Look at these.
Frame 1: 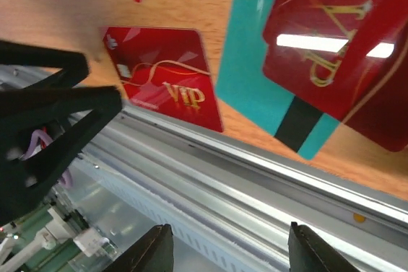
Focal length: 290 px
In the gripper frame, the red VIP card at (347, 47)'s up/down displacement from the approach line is 60 millimeters up.
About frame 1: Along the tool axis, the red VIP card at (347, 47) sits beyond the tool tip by 14 millimeters.
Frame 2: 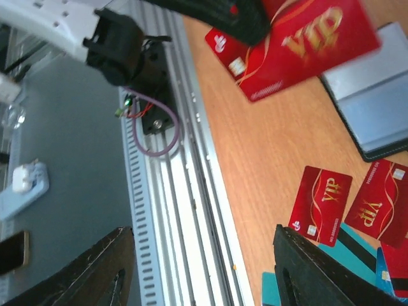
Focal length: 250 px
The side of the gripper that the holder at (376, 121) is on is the right.
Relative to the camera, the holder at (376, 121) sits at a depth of 284 millimeters.
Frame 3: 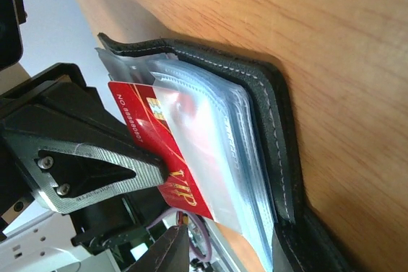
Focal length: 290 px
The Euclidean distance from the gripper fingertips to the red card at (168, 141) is 56 millimeters.
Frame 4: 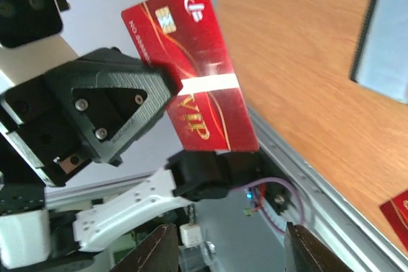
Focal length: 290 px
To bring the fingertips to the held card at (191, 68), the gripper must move 20 millimeters left, 42 millimeters up and 71 millimeters forward.
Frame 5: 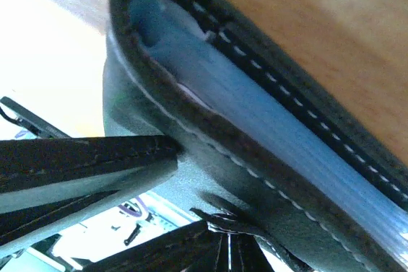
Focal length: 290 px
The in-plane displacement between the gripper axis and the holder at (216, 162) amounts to 3 millimeters left and 44 millimeters up.
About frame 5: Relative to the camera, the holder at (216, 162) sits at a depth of 54 millimeters.
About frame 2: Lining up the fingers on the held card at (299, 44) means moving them 46 millimeters right and 66 millimeters up.
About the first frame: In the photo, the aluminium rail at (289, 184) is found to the right of the gripper.
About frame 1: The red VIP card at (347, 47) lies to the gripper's right.
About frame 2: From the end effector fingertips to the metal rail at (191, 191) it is 292 millimeters.
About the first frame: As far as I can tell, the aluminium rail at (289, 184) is 167 millimeters from the camera.
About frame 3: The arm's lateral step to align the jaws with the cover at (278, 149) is 12 millimeters right.
